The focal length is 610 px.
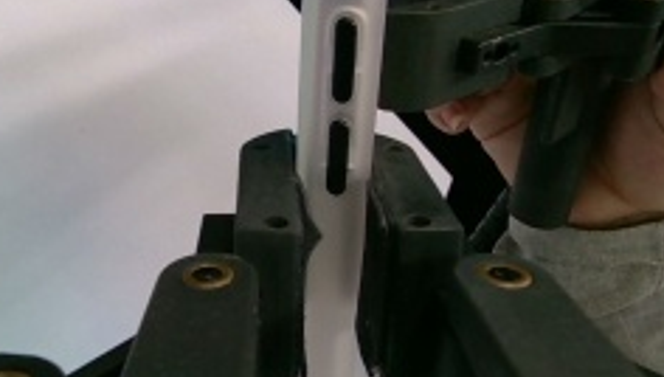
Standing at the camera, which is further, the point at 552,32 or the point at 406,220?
the point at 552,32

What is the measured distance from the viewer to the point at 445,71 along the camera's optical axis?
14.1 cm

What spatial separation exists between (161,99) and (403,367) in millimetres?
262

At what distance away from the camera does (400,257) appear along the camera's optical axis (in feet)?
0.270

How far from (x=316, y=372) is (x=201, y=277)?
44 millimetres

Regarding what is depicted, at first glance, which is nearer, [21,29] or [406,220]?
[406,220]

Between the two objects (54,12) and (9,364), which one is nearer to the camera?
(9,364)

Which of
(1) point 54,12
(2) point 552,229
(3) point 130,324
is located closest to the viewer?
(3) point 130,324

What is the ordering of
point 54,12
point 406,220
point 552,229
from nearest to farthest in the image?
1. point 406,220
2. point 552,229
3. point 54,12

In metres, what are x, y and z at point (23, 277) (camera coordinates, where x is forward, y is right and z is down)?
(0.200, -0.106, 0.030)

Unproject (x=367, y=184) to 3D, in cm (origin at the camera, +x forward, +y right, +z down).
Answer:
(9.9, 0.5, -0.1)

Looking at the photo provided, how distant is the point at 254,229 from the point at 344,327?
0.033 meters

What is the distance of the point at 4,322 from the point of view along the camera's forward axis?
0.186m

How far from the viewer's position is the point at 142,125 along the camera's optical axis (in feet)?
0.964

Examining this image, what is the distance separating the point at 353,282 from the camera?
104 mm

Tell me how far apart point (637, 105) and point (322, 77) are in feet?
0.502

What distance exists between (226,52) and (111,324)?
0.766 ft

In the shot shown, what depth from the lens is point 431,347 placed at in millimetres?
86

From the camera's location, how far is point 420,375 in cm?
8.8

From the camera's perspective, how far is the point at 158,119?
30.7cm

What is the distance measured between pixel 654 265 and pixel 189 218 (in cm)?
19.6

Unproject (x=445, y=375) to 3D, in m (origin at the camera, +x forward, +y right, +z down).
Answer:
(0.084, 0.015, 0.025)

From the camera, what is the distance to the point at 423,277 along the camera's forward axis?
83 millimetres
